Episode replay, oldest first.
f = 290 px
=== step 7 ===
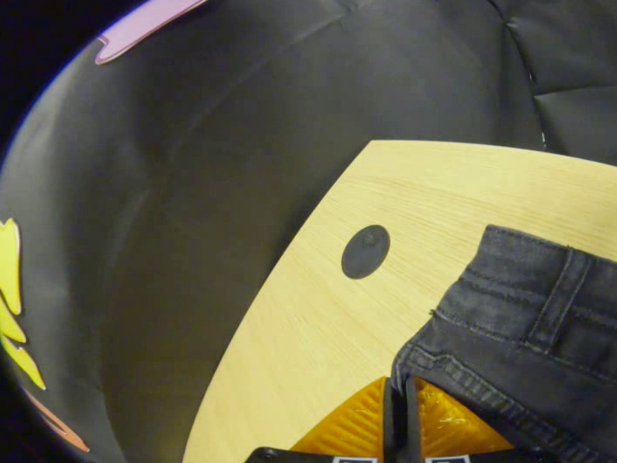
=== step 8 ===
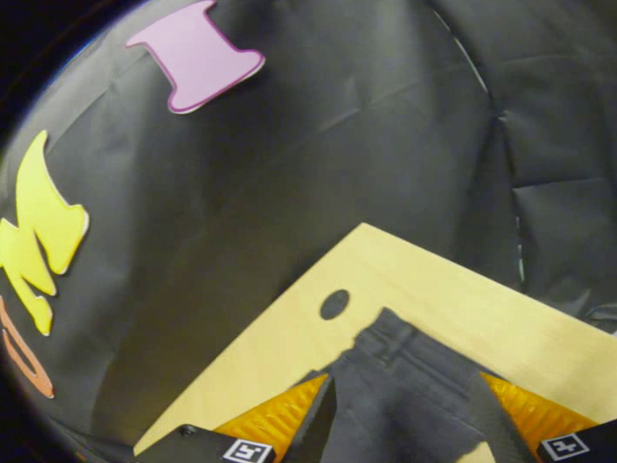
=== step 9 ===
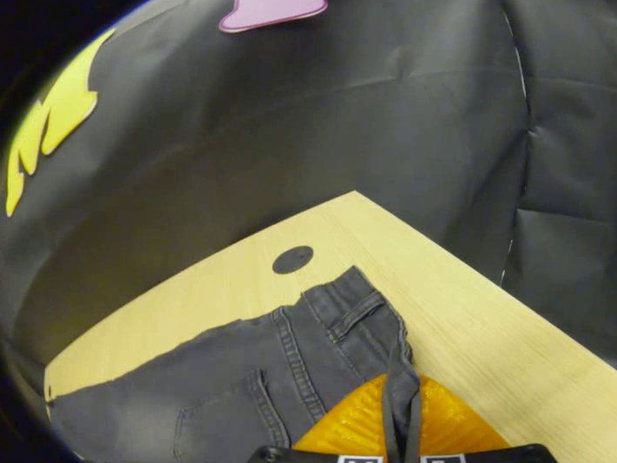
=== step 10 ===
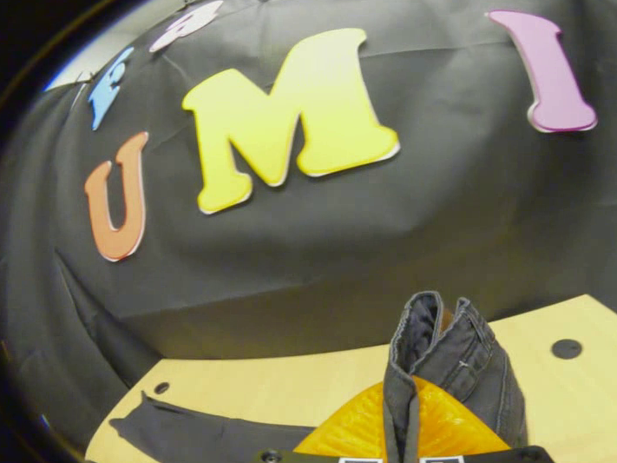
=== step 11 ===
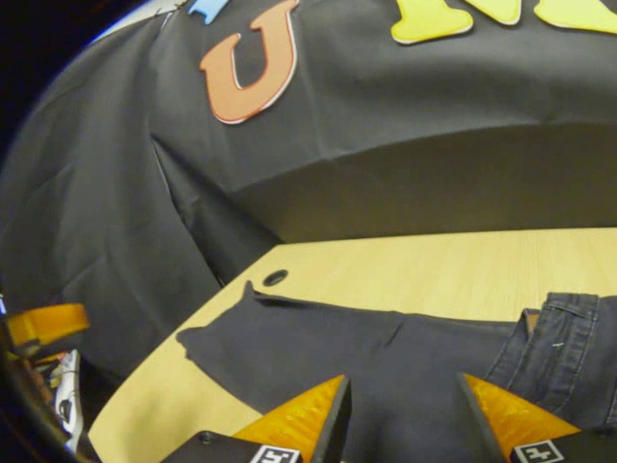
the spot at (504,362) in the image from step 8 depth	14.2 centimeters
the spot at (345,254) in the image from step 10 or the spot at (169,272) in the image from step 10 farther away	the spot at (169,272) in the image from step 10
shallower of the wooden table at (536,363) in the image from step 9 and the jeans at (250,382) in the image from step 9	the wooden table
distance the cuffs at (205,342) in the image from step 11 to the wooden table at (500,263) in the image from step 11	42.3 centimeters
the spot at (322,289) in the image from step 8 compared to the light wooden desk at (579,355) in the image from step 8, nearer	the light wooden desk at (579,355) in the image from step 8
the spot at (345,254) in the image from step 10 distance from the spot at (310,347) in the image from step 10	22.5 centimeters
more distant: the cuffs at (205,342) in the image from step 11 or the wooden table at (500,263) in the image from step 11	the cuffs
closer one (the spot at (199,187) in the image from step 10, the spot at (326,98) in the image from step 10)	the spot at (326,98) in the image from step 10
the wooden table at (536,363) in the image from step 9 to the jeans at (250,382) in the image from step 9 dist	19.0 centimeters
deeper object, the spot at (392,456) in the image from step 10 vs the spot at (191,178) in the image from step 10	the spot at (191,178) in the image from step 10
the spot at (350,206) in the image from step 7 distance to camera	28.3 centimeters
